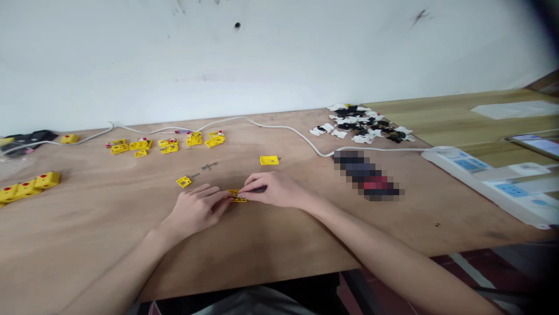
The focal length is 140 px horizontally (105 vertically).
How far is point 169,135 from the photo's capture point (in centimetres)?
40.7

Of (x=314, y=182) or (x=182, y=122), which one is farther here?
(x=182, y=122)

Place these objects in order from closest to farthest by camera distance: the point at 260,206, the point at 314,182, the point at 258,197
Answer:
1. the point at 258,197
2. the point at 260,206
3. the point at 314,182

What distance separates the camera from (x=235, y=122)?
50.4cm

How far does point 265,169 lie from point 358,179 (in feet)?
0.708

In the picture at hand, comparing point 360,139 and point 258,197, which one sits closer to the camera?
point 258,197

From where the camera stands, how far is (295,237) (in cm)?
28.1

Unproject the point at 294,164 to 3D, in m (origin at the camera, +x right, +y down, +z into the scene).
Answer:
(0.038, 0.027, 0.408)

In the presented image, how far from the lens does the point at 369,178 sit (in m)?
0.390

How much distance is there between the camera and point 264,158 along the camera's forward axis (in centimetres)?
39.6

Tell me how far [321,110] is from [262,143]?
1.113 ft

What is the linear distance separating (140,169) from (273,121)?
0.484 metres

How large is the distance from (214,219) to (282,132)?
397 mm

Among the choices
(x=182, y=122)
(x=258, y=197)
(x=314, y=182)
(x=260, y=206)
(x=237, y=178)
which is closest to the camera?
(x=258, y=197)

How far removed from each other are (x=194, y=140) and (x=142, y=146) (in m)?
0.166

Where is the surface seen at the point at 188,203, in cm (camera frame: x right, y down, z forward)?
(-16.1, 11.0, 21.8)

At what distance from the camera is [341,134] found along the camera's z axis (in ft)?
1.741

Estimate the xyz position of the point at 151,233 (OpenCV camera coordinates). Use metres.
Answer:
(-0.220, 0.179, 0.195)

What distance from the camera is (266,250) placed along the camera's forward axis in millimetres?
255

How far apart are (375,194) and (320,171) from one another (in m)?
0.120

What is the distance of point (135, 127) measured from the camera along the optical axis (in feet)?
1.345

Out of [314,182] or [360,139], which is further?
[360,139]

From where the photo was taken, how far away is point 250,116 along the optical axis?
0.548 metres
